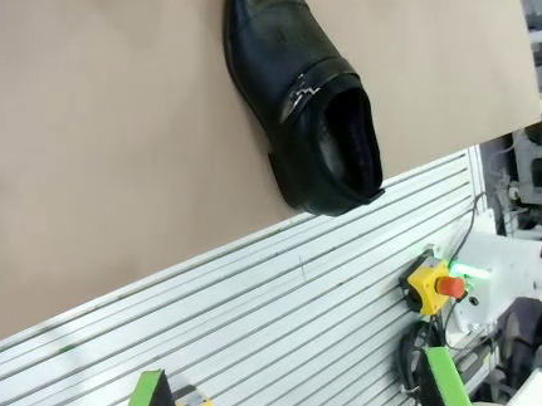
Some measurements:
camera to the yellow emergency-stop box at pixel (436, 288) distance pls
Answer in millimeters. Roughly 752 mm from the viewpoint.
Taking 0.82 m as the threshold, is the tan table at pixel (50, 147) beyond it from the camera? no
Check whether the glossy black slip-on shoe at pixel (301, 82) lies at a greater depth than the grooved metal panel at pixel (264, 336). no
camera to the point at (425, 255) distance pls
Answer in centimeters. 82.3 cm or so.
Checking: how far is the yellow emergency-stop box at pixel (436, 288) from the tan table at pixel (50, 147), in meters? 0.653 m
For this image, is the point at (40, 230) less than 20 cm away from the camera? no
